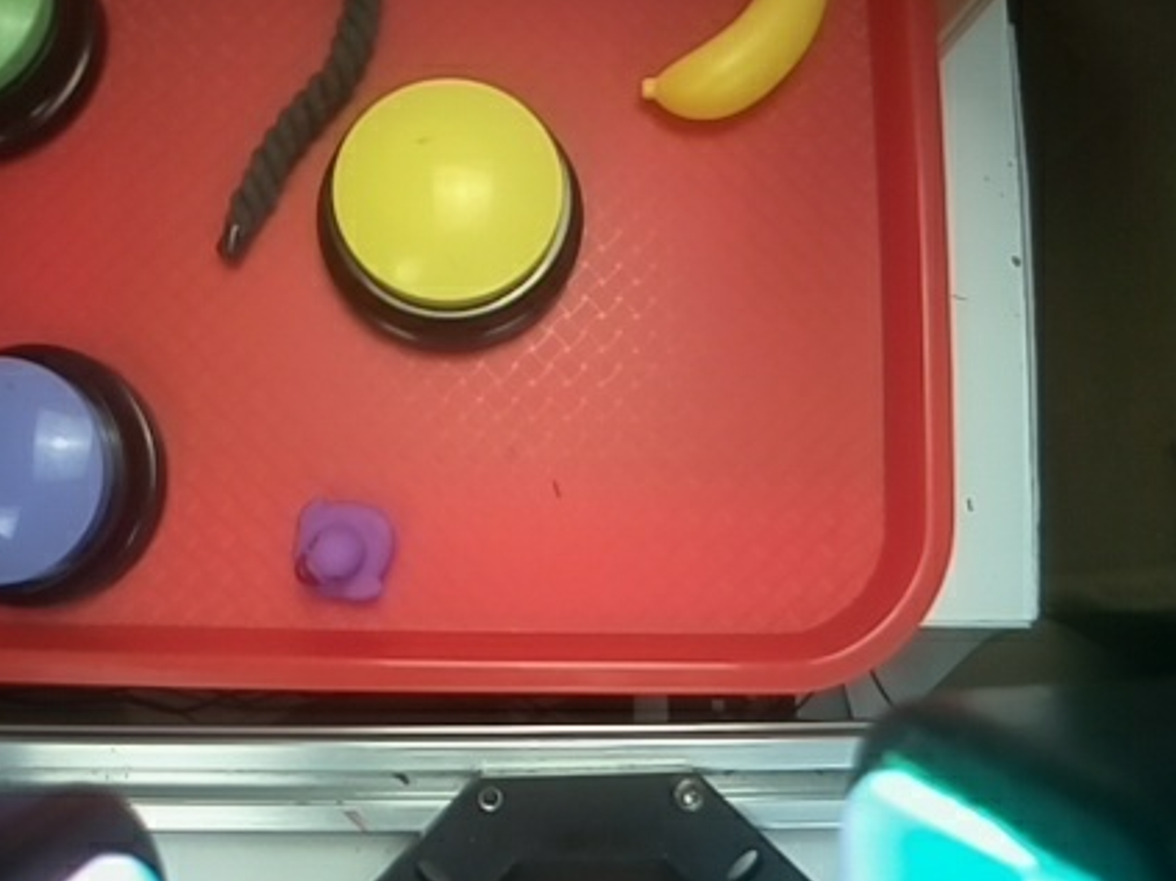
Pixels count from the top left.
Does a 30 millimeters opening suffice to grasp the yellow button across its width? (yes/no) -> no
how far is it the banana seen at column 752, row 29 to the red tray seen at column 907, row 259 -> about 98 millimeters
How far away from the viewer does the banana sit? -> about 313 millimeters
